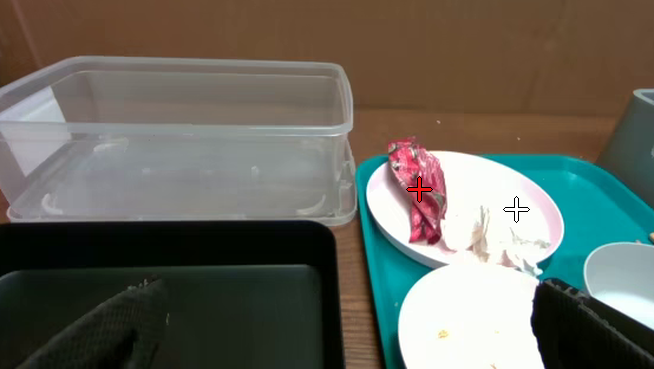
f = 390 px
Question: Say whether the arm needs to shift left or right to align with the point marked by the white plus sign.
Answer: Right.

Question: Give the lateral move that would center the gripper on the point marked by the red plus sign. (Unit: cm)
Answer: Right 6.6 centimeters.

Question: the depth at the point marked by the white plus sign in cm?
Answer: 38.7 centimeters.

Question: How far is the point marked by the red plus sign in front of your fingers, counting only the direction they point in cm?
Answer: 25.0 centimeters.

